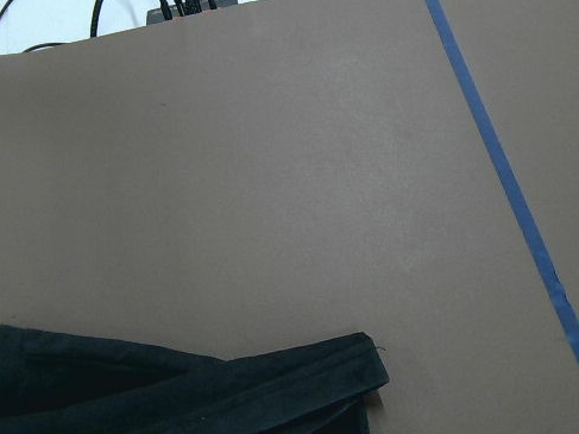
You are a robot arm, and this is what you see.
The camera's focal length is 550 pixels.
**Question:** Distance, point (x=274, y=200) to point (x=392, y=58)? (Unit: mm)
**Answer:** Approx. 143 millimetres.

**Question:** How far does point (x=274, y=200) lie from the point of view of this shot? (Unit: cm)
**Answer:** Approx. 36.3 centimetres.

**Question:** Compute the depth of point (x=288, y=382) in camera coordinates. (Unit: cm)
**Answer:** Approx. 30.8 centimetres.

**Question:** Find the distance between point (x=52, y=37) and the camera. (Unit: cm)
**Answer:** Approx. 58.8 centimetres.

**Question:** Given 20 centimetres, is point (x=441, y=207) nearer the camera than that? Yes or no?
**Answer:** No.

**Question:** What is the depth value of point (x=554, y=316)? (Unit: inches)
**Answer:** Approx. 12.4 inches.

